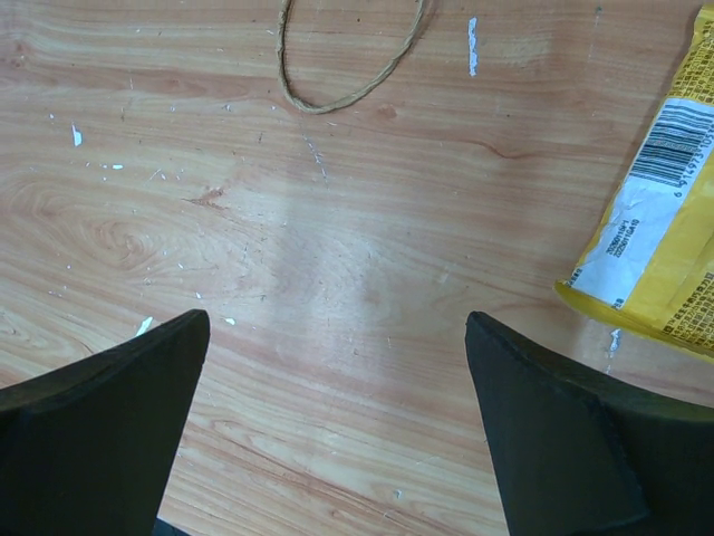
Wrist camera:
The separation between the fingertips and the yellow packet @ <643, 276> measures eleven centimetres.
